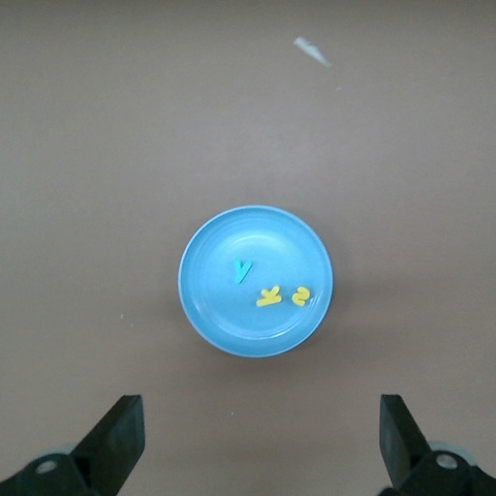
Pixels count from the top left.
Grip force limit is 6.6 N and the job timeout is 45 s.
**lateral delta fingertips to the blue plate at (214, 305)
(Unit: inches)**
Approximately 3.5 inches to the left.

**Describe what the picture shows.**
A blue plate holding one teal and two yellow letter-shaped pieces sits on a plain brownish-grey surface, with two dark gripper fingers at the bottom edge.

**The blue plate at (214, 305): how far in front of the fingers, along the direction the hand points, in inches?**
Approximately 14.4 inches.

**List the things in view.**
plate, three small letters, gripper fingers, pale scrap

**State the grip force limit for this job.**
The grip force limit is 6.6 N.

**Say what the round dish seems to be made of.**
It seems to be made of plastic.

